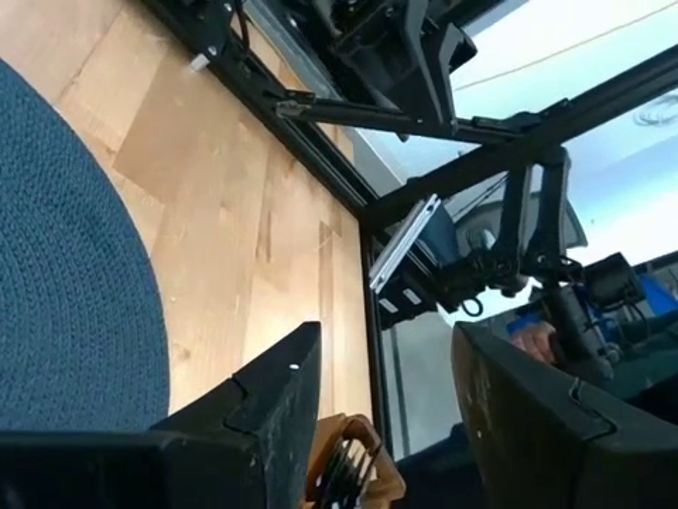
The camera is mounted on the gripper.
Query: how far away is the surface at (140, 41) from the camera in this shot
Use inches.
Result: 15.7 inches, roughly.
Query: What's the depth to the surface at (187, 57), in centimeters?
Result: 45.3 centimeters.
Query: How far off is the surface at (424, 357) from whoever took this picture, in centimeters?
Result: 299.2 centimeters or so.
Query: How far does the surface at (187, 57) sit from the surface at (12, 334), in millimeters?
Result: It comes to 332 millimeters.
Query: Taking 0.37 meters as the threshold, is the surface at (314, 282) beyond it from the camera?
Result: yes
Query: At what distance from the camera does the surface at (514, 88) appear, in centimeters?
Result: Roughly 297.0 centimeters.
